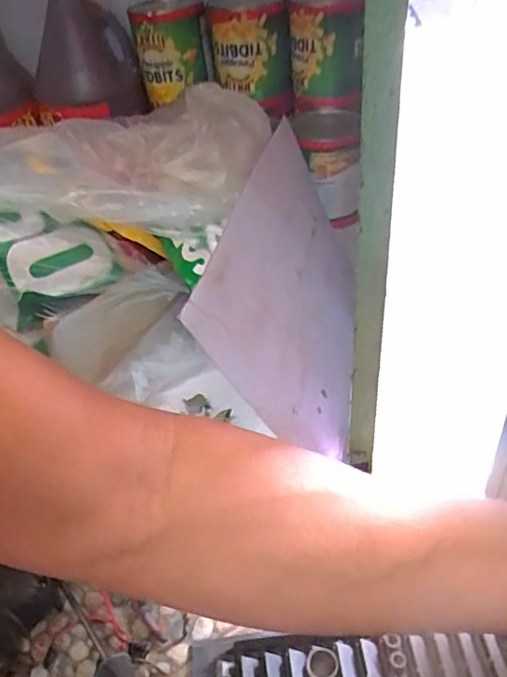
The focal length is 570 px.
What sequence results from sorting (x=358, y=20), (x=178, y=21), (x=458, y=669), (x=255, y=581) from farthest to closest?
(x=178, y=21), (x=358, y=20), (x=458, y=669), (x=255, y=581)

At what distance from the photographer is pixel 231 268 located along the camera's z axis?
0.39 m

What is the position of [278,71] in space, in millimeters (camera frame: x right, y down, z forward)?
(30, -325, 716)

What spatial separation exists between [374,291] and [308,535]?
0.14 metres

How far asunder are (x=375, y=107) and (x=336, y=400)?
0.906 ft

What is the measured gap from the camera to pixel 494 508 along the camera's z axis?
1.008 feet

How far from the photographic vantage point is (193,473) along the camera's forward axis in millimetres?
280

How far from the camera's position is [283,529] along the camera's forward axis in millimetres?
272

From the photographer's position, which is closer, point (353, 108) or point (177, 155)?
point (177, 155)

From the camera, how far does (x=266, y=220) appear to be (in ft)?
1.50

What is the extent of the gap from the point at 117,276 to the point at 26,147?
12.3 centimetres

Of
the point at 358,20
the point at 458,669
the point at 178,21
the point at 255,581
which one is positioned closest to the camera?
the point at 255,581

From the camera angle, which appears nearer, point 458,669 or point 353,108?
point 458,669

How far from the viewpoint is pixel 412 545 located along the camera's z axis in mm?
280

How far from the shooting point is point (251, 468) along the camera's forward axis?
288mm

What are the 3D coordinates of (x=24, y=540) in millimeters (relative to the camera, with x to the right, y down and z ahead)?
(-99, 87, 244)

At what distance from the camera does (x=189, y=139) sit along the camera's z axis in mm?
465

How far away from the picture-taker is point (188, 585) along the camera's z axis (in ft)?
0.89

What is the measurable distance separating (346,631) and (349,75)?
64.5cm

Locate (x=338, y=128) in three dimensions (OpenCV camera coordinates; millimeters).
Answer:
(112, -275, 767)

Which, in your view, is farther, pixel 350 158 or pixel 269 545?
pixel 350 158

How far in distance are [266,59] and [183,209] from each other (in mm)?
369

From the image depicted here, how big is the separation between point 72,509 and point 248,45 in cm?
62.3
